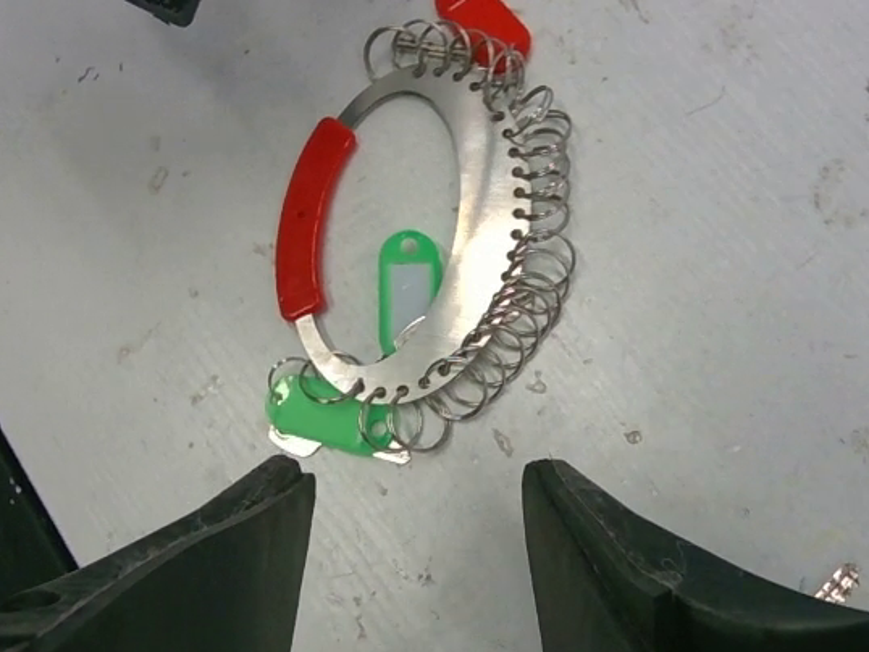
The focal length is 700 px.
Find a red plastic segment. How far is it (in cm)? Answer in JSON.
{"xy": [330, 146], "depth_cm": 27.1}
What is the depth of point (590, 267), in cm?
25.3
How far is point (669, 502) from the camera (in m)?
0.237
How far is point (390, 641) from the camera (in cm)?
24.3
